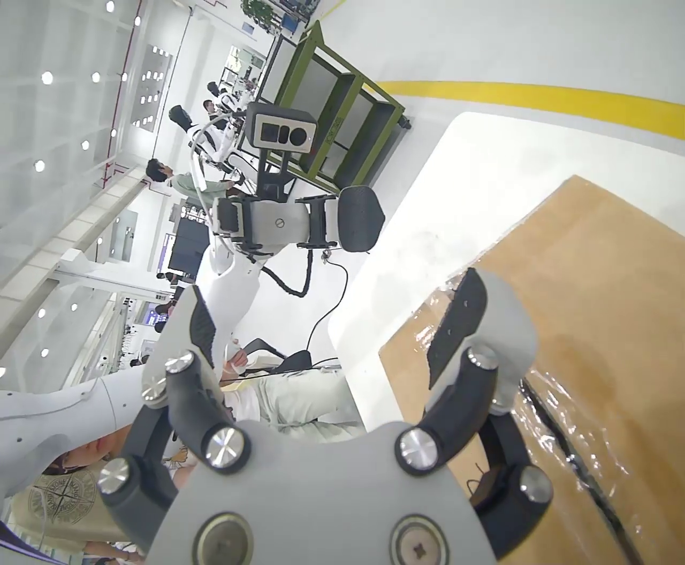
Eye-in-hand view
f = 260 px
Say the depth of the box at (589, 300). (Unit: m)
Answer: approximately 0.14 metres
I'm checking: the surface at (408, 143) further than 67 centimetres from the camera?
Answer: yes
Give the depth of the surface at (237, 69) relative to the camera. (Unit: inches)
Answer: approximately 201 inches
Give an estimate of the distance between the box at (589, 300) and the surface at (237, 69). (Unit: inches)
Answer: approximately 270 inches
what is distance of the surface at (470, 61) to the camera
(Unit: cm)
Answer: approximately 123 centimetres
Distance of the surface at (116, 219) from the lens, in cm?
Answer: approximately 548 centimetres
